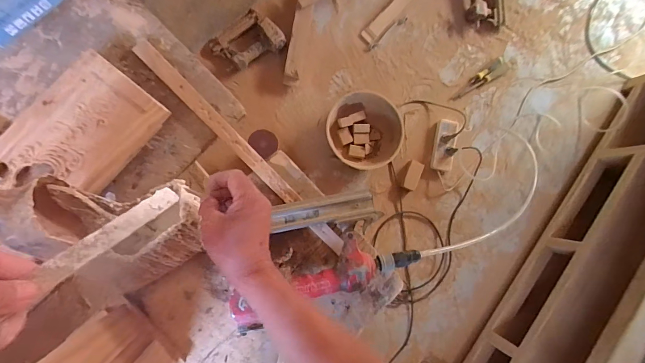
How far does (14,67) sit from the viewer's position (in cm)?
46.7

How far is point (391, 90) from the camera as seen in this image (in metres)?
1.267

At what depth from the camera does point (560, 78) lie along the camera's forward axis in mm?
1322

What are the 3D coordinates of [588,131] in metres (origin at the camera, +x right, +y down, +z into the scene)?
(1.024, -0.191, 1.288)

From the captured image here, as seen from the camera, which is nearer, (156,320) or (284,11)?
(156,320)

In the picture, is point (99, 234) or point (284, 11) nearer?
point (99, 234)

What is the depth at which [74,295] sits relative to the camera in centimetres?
52.5

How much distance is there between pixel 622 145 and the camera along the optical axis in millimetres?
1220

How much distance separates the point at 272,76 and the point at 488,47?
83.8 cm

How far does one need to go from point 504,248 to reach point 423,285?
34.0 centimetres

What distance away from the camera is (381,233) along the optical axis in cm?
124.9

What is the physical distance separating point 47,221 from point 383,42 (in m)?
1.195

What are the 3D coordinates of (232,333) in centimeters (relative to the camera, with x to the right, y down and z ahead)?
(-13.3, 22.4, 49.6)

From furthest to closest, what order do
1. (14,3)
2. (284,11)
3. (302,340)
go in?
(284,11) → (14,3) → (302,340)

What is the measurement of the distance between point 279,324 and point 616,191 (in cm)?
124.1

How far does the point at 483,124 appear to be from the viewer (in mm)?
1271

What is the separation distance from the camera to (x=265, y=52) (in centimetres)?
117.8

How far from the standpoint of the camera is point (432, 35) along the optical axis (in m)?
1.289

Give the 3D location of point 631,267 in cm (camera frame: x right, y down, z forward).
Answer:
(81.4, 22.6, 88.2)

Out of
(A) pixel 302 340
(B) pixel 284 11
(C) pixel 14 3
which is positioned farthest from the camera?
(B) pixel 284 11

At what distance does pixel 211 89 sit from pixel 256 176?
0.147 metres

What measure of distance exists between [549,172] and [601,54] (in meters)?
0.593
